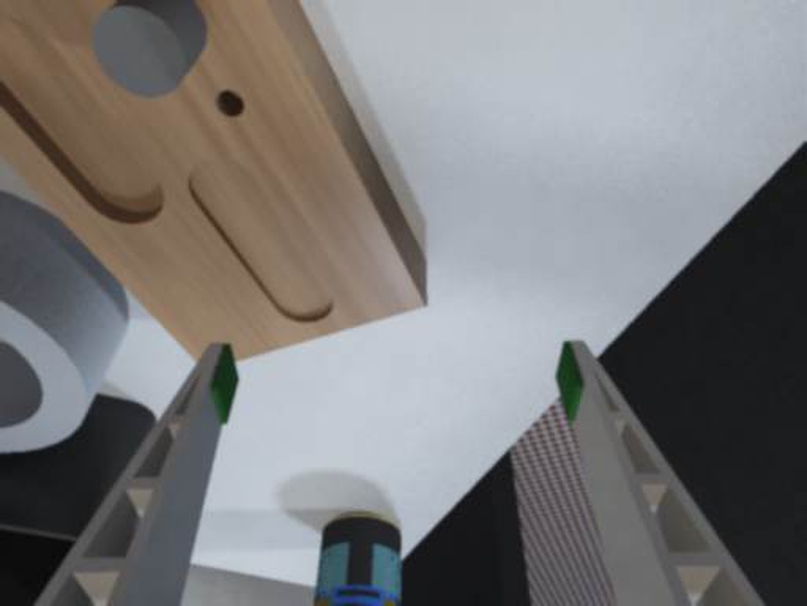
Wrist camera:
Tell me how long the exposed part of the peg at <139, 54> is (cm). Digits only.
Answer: 2.1
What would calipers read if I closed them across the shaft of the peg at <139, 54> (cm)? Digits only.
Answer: 2.2
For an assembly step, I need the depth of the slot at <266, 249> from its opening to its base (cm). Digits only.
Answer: 0.3
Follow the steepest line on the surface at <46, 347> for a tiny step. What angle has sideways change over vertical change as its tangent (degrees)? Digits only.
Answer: 89
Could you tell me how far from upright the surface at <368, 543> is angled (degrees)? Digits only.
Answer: 0
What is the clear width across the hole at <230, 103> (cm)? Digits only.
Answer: 0.8
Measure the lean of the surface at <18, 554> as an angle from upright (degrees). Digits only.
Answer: 0
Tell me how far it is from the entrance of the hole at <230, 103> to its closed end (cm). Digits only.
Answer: 1.4
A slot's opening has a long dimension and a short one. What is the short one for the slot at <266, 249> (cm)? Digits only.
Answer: 2.4
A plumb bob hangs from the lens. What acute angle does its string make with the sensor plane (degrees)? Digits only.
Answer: 48
